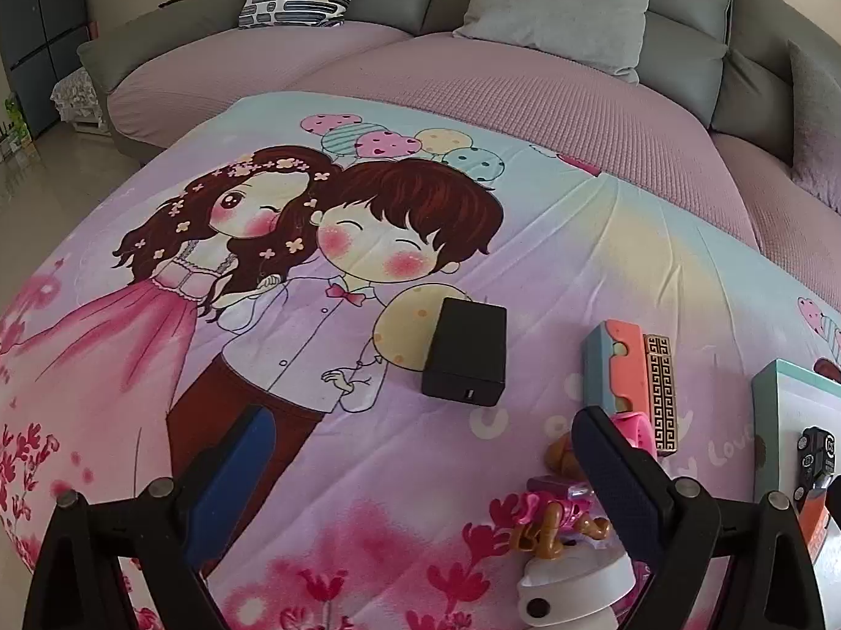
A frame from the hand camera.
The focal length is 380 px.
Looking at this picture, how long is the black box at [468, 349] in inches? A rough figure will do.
2 in or so.

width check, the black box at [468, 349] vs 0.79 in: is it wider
Yes

